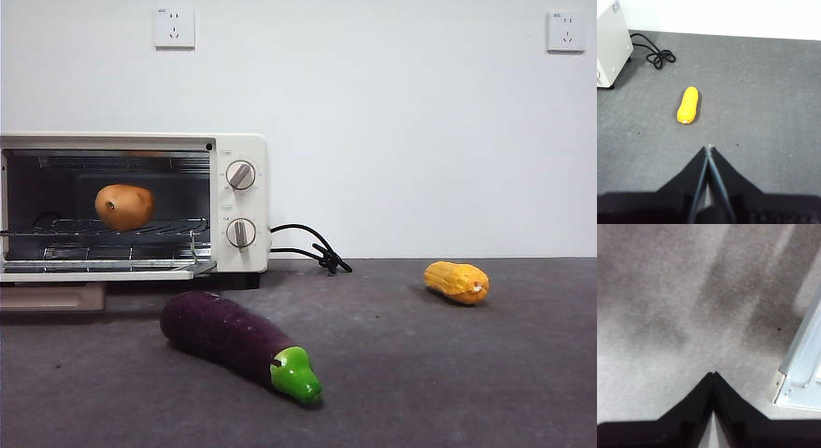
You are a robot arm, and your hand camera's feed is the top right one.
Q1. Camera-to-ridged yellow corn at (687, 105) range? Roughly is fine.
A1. approx. 54 cm

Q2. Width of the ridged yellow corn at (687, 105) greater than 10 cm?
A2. no

